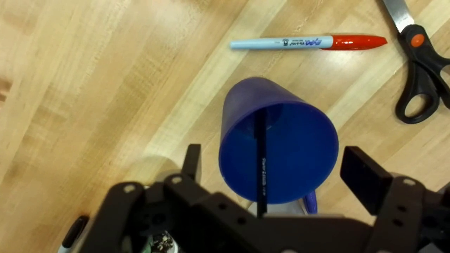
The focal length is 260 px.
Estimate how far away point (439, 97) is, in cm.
26.3
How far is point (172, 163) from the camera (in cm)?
28.6
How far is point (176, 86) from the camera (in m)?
0.250
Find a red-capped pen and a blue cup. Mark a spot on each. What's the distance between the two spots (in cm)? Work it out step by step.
Red-capped pen: pixel (332, 42), depth ≈ 22.9 cm
Blue cup: pixel (302, 134), depth ≈ 21.9 cm
Difference in the image plane ≈ 8.7 cm
Depth difference = 22.9 - 21.9 = 1.0 cm
Straight-line distance = √(difference in the image plane² + depth difference²) = √(8.7² + 1.0²) = 8.8 cm
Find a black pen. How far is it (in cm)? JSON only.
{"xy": [78, 225], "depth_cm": 30.3}
